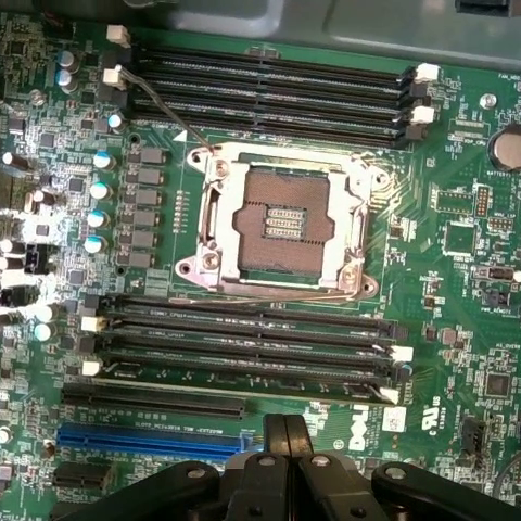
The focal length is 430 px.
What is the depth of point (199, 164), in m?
0.21
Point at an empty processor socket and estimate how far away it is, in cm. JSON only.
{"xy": [280, 223], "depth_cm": 21.7}
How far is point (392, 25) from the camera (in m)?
0.20
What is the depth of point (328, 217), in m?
0.21
